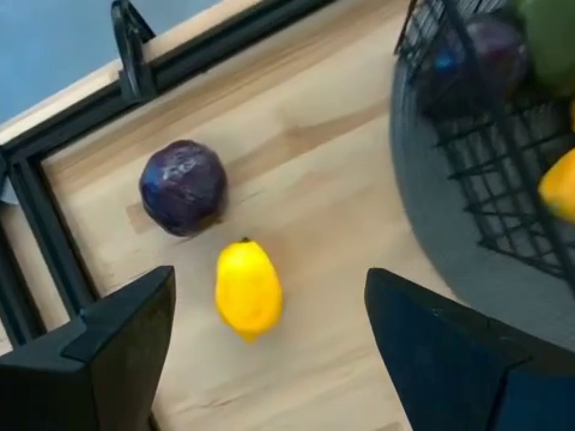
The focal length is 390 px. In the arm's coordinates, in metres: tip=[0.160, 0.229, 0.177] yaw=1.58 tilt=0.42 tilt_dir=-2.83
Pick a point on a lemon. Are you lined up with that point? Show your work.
Lemon: at (248, 287)
Where the gripper would land: (290, 257)
Offset right in the picture ≈ -0.028 m
Offset up in the picture ≈ -0.019 m
Picture right, in the arm's axes = (cos(yaw), sin(yaw)) = (cos(1.58), sin(1.58)) = (-0.009, 1.000)
Picture up, in the arm's axes = (-sin(yaw), cos(yaw)) = (-1.000, -0.009)
Move = offset right × picture right + offset up × picture up = -0.028 × (-0.009, 1.000) + (-0.019) × (-1.000, -0.009) = (0.019, -0.028) m
New position = tip + move = (0.160, 0.229) + (0.019, -0.028) = (0.179, 0.201) m
Distance to move = √(0.019² + (-0.028)²) = 0.034 m
Lined up (within 0.02 m)? 0.034 ≥ 0.02, so no
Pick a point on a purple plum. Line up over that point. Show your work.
Purple plum: at (182, 189)
Where the gripper would land: (290, 257)
Offset right in the picture ≈ -0.071 m
Offset up in the picture ≈ 0.047 m
Picture right, in the arm's axes = (cos(yaw), sin(yaw)) = (cos(1.58), sin(1.58)) = (-0.009, 1.000)
Picture up, in the arm's axes = (-sin(yaw), cos(yaw)) = (-1.000, -0.009)
Move = offset right × picture right + offset up × picture up = -0.071 × (-0.009, 1.000) + 0.047 × (-1.000, -0.009) = (-0.046, -0.071) m
New position = tip + move = (0.160, 0.229) + (-0.046, -0.071) = (0.114, 0.158) m
Distance to move = √((-0.046)² + (-0.071)²) = 0.085 m
Lined up already (within 0.02 m)? 0.085 ≥ 0.02, so no
